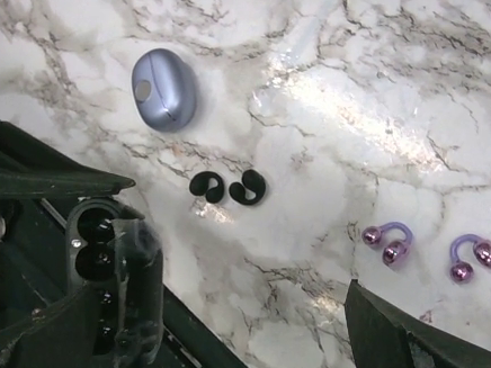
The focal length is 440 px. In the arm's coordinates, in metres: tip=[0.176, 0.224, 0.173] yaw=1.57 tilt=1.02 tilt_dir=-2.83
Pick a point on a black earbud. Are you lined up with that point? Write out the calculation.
Black earbud: at (202, 188)
Spot straight below the gripper: (339, 283)
Offset right in the image ≈ -0.097 m
Offset up in the image ≈ 0.070 m
Image right, in the arm's axes = (cos(yaw), sin(yaw)) = (cos(1.57), sin(1.57)) = (0.001, 1.000)
Image up, in the arm's axes = (-sin(yaw), cos(yaw)) = (-1.000, 0.001)
Move = offset right · image right + offset up · image up = -0.097 · (0.001, 1.000) + 0.070 · (-1.000, 0.001) = (-0.070, -0.097) m
Goal = tip + move = (0.176, 0.224) + (-0.070, -0.097) = (0.106, 0.127) m
Length of the move = √((-0.070)² + (-0.097)²) = 0.120 m
Lined up (within 0.02 m)? 0.120 ≥ 0.02, so no
